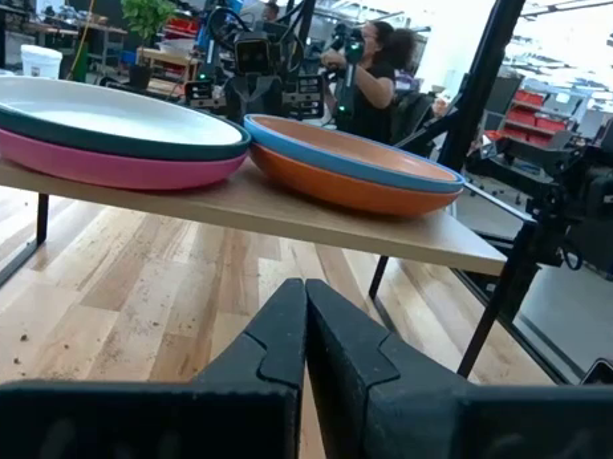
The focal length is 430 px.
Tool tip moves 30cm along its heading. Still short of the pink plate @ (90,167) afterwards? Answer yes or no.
no
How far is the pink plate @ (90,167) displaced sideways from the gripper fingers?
4.4in to the left.
